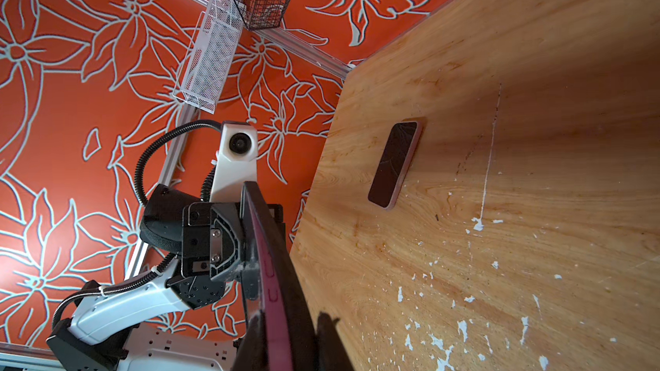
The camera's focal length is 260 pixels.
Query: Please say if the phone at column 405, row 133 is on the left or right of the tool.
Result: Right.
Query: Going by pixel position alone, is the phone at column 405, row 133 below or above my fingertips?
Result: Above.
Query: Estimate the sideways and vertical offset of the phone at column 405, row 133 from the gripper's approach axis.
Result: Right 8.0 inches, then down 2.0 inches.
